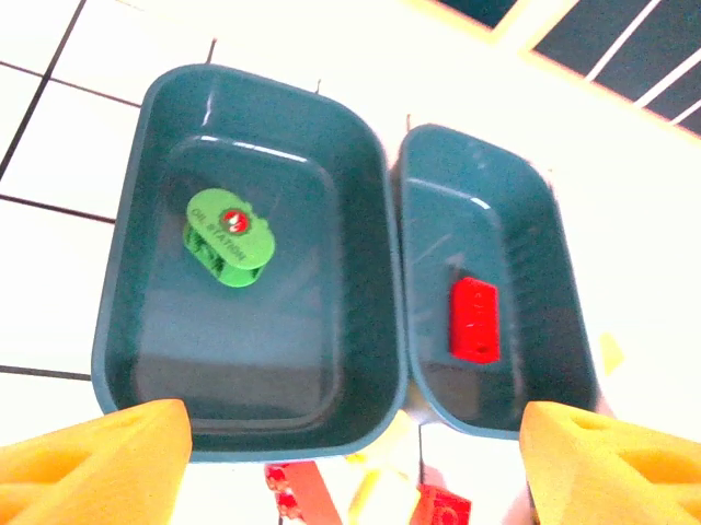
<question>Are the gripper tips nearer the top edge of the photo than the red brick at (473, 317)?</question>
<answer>No.</answer>
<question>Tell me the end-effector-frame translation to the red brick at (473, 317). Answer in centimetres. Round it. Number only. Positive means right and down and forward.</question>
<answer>(+10, +12, +23)</answer>
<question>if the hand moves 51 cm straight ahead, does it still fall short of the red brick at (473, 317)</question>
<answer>No.</answer>
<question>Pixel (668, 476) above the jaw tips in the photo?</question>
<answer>No.</answer>
